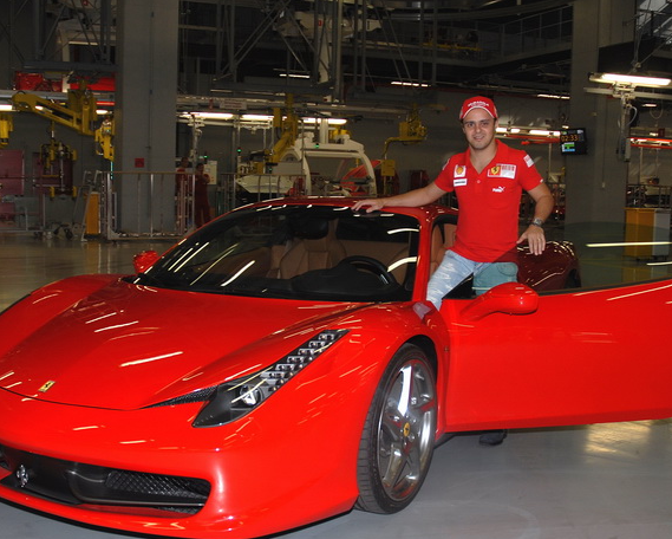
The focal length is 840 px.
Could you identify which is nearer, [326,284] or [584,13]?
[326,284]

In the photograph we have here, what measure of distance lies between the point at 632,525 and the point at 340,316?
4.52 feet

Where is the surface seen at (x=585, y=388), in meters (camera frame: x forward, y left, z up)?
(3.65, -1.08, -0.52)

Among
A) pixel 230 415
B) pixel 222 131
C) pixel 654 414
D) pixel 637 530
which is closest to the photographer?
pixel 230 415

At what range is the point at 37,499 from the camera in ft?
8.92

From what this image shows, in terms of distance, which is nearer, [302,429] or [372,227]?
[302,429]

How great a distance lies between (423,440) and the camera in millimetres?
3381

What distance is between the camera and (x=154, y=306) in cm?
355

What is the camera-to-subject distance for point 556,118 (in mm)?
36411

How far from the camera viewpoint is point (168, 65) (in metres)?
17.7

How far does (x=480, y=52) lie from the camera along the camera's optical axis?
29.5 m

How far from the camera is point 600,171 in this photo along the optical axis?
20854mm

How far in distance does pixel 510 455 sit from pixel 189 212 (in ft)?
52.4

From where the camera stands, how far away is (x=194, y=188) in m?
19.1

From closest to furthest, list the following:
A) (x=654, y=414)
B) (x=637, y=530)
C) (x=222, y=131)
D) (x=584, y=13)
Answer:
(x=637, y=530)
(x=654, y=414)
(x=584, y=13)
(x=222, y=131)

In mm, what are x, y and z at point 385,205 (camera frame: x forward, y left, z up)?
(4126, -244, 317)

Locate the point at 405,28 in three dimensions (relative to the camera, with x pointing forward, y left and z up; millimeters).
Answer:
(29683, -2472, 8529)

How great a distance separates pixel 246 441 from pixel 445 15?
21.9 m

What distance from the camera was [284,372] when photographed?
2.81 meters

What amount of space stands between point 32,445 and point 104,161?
84.9 ft

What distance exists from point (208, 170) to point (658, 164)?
66.2ft

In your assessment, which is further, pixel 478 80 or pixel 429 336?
pixel 478 80

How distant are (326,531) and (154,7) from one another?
16.1 m
